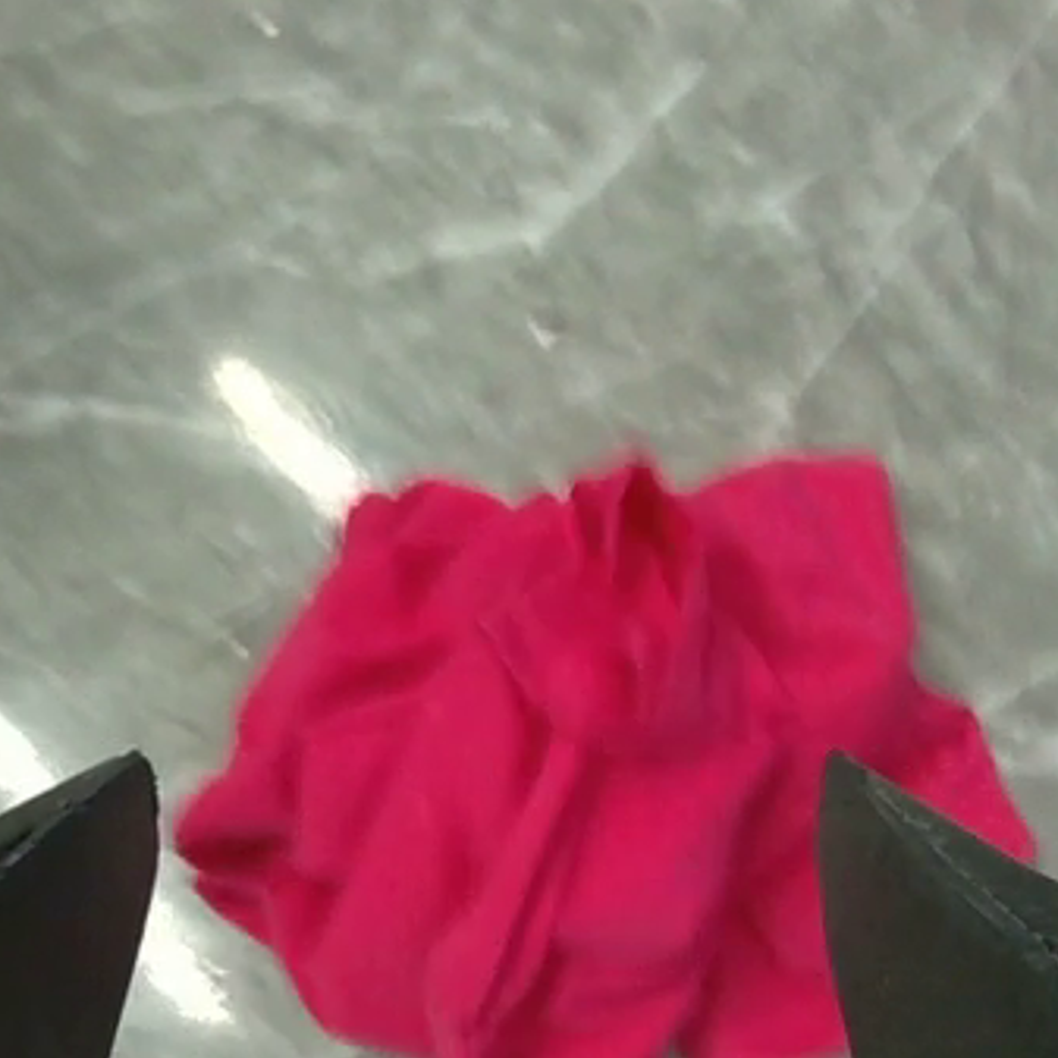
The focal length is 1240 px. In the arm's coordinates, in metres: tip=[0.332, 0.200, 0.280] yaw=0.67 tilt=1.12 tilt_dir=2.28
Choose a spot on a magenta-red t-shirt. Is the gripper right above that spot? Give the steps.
Magenta-red t-shirt: at (594, 739)
Spot straight below the gripper: (560, 877)
Gap right in the picture ≈ 0.010 m
Gap up in the picture ≈ 0.037 m
Picture right, in the arm's axes = (cos(yaw), sin(yaw)) = (cos(0.67), sin(0.67)) = (0.784, 0.621)
Picture up, in the arm's axes = (-sin(yaw), cos(yaw)) = (-0.621, 0.784)
Move = gap right × picture right + gap up × picture up = 0.010 × (0.784, 0.621) + 0.037 × (-0.621, 0.784) = (-0.015, 0.035) m
New position = tip + move = (0.332, 0.200) + (-0.015, 0.035) = (0.317, 0.235) m
Distance to move = √((-0.015)² + 0.035²) = 0.038 m
Lined up (within 0.02 m)? 0.038 ≥ 0.02, so no
